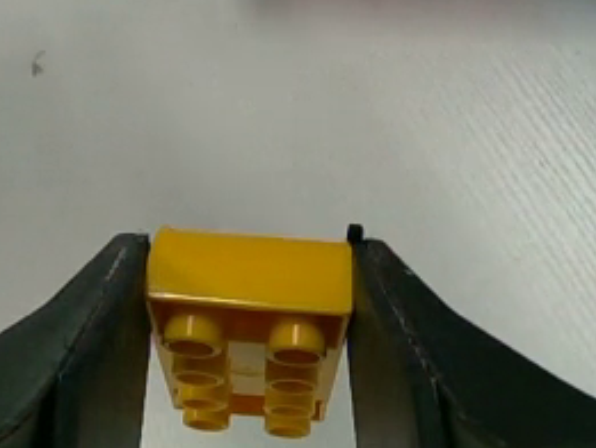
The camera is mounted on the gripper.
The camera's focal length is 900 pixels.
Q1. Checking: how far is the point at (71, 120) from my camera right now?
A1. 50.9 centimeters

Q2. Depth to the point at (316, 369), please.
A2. 14.9 centimeters

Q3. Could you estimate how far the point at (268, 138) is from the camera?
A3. 46.6 centimeters

